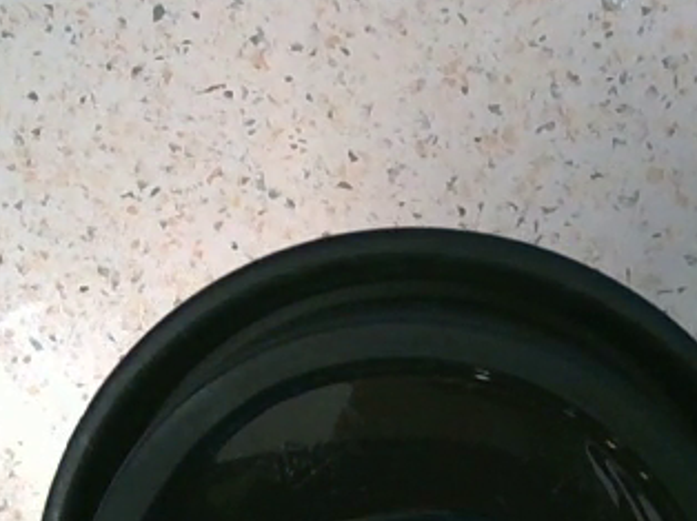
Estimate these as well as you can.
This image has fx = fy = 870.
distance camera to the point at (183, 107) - 233 millimeters
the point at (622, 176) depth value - 214 millimeters
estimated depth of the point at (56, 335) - 233 millimeters
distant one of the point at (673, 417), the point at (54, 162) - the point at (54, 162)
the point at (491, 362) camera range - 81 millimeters
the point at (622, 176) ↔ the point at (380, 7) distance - 74 millimeters
